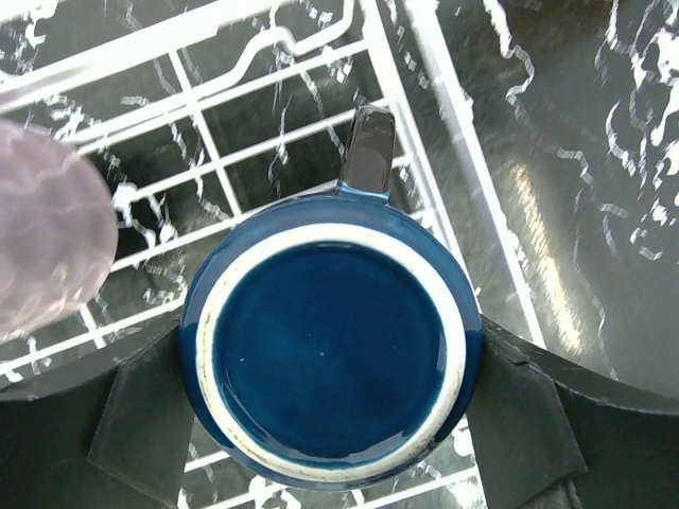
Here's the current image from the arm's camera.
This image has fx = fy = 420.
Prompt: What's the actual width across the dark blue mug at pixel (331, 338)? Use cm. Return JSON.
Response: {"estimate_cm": 7.8}

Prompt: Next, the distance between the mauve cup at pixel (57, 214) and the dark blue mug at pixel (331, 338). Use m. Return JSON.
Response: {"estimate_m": 0.114}

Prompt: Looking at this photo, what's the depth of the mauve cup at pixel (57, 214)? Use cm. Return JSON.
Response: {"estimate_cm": 14.9}

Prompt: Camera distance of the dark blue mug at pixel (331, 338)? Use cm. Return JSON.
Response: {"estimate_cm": 10.8}

